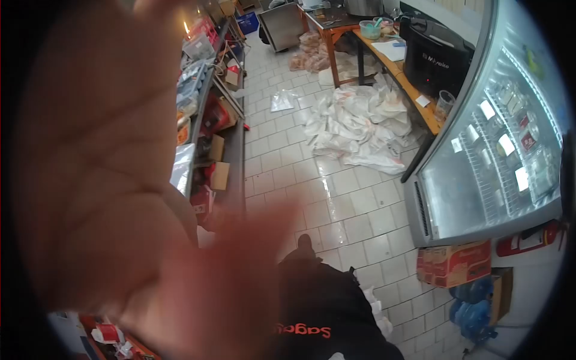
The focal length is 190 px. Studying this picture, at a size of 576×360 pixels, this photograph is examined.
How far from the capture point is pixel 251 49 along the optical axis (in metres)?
2.984

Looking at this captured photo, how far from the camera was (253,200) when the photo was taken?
6.029ft

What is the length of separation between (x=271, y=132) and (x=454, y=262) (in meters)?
1.990

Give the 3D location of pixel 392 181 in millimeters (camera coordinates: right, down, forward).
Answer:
(868, 47, 1449)

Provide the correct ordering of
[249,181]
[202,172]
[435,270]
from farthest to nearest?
[249,181], [202,172], [435,270]

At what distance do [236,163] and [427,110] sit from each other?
1642 mm

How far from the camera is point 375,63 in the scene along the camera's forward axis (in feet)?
5.801

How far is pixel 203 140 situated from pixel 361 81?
1795 millimetres

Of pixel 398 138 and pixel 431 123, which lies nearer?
pixel 431 123

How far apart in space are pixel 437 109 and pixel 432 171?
0.431 metres

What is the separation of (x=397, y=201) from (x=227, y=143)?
69.17 inches

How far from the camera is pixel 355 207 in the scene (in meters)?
1.367

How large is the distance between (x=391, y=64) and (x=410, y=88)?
0.261 metres

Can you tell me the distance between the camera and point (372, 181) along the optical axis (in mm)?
1451

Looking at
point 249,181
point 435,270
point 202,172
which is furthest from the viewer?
point 249,181

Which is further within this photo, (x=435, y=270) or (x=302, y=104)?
(x=302, y=104)

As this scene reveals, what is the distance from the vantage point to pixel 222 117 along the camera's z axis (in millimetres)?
1719

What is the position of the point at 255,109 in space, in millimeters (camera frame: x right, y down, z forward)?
(-459, -831, 2173)

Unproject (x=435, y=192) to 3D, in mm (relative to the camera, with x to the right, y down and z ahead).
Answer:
(925, 106, 931)

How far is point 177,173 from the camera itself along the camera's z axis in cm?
89.6

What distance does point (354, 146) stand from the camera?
1508mm

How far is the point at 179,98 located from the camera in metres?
1.125
